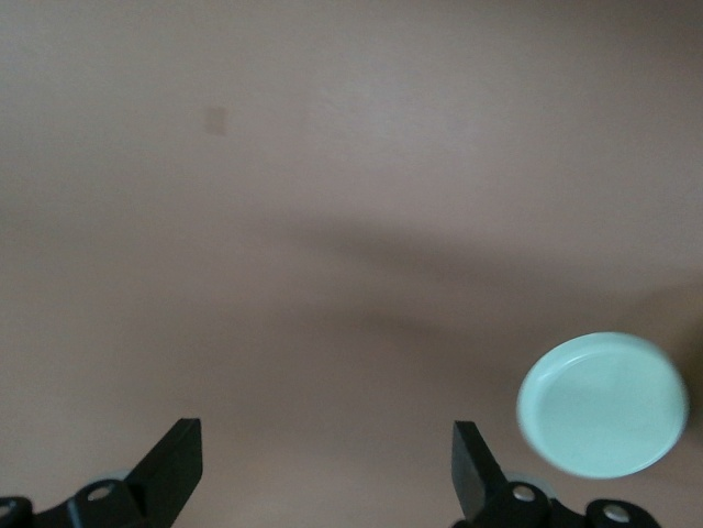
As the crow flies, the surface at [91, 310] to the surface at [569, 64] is 62.0 cm.
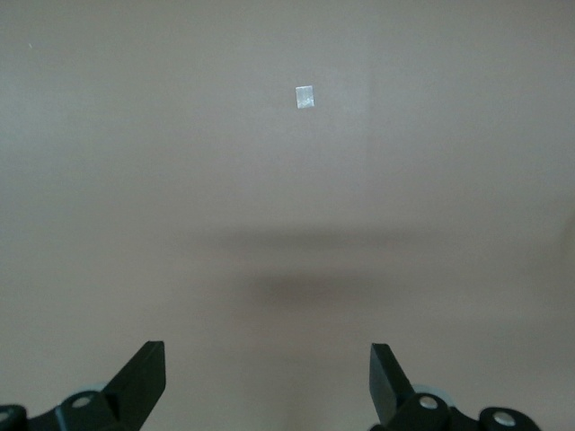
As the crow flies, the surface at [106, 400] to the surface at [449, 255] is 51.4 cm.
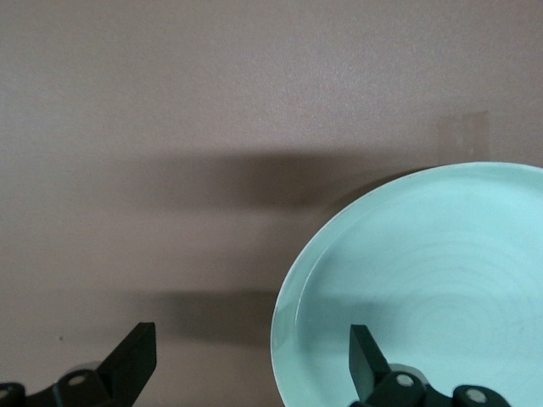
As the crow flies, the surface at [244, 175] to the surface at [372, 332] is 11.2 cm.
